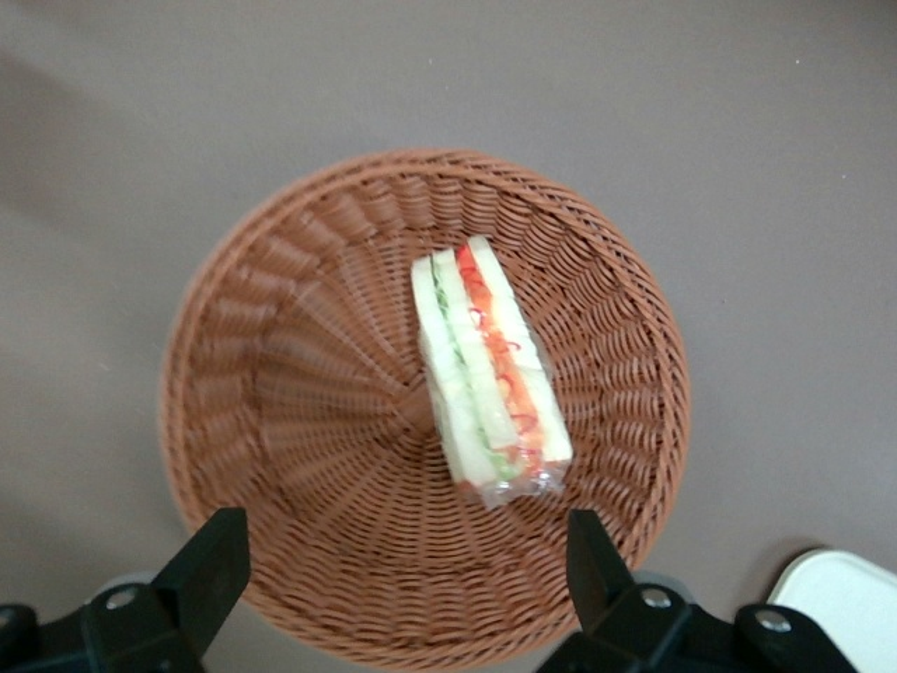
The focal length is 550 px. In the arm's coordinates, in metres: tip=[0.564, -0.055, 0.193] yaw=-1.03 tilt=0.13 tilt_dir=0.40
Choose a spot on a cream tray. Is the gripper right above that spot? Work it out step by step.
Cream tray: pixel (848, 589)
Going straight down, the gripper lands at: (426, 418)
Offset right in the image: about 0.281 m
Offset up in the image: about -0.124 m
Image right, in the arm's axes = (cos(yaw), sin(yaw)) = (cos(-1.03), sin(-1.03)) = (0.515, -0.857)
Image up, in the arm's axes = (-sin(yaw), cos(yaw)) = (0.857, 0.515)
Move = offset right * image right + offset up * image up = 0.281 * (0.515, -0.857) + (-0.124) * (0.857, 0.515) = (0.038, -0.305) m
Target = tip + move = (0.564, -0.055) + (0.038, -0.305) = (0.602, -0.360) m
Distance to move = sqrt(0.038^2 + (-0.305)^2) = 0.307 m
Lined up (within 0.02 m)? 0.307 >= 0.02, so no
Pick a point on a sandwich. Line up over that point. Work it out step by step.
Sandwich: pixel (491, 373)
Going straight down, the gripper lands at: (426, 418)
Offset right in the image: about 0.033 m
Offset up in the image: about 0.035 m
Image right, in the arm's axes = (cos(yaw), sin(yaw)) = (cos(-1.03), sin(-1.03)) = (0.515, -0.857)
Image up, in the arm's axes = (-sin(yaw), cos(yaw)) = (0.857, 0.515)
Move = offset right * image right + offset up * image up = 0.033 * (0.515, -0.857) + 0.035 * (0.857, 0.515) = (0.047, -0.010) m
Target = tip + move = (0.564, -0.055) + (0.047, -0.010) = (0.611, -0.065) m
Distance to move = sqrt(0.047^2 + (-0.010)^2) = 0.048 m
Lined up already (within 0.02 m)? 0.048 >= 0.02, so no
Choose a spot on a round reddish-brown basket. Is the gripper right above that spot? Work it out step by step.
Round reddish-brown basket: pixel (266, 379)
Going straight down, the gripper lands at: (426, 418)
Offset right in the image: about -0.098 m
Offset up in the image: about 0.026 m
Image right, in the arm's axes = (cos(yaw), sin(yaw)) = (cos(-1.03), sin(-1.03)) = (0.515, -0.857)
Image up, in the arm's axes = (-sin(yaw), cos(yaw)) = (0.857, 0.515)
Move = offset right * image right + offset up * image up = -0.098 * (0.515, -0.857) + 0.026 * (0.857, 0.515) = (-0.028, 0.097) m
Target = tip + move = (0.564, -0.055) + (-0.028, 0.097) = (0.536, 0.042) m
Distance to move = sqrt((-0.028)^2 + 0.097^2) = 0.101 m
Lined up (within 0.02 m)? 0.101 >= 0.02, so no
